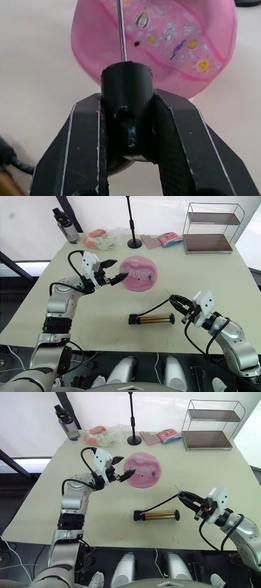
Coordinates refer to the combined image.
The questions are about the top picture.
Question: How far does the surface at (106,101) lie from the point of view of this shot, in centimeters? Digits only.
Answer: 9.4

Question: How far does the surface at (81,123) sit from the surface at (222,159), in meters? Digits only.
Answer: 0.034

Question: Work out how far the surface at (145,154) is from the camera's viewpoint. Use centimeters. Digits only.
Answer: 8.5

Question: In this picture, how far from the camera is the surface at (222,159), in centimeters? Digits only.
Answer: 6.7

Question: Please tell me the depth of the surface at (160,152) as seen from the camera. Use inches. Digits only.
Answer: 3.4

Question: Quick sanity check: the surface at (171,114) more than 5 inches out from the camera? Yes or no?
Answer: no

